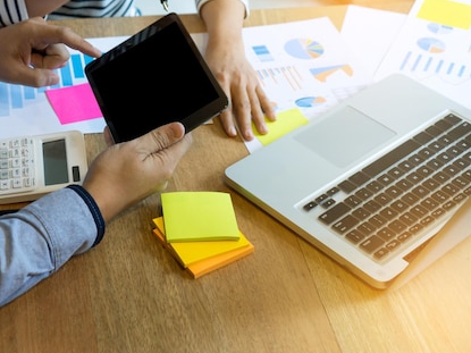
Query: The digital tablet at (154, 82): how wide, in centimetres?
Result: 14.3 cm wide.
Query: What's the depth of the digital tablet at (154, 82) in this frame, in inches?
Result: 44.4 in.
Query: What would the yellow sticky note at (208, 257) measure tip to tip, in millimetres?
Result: around 109 mm
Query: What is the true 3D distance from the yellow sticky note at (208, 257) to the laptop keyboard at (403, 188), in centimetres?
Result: It comes to 24.6 cm.
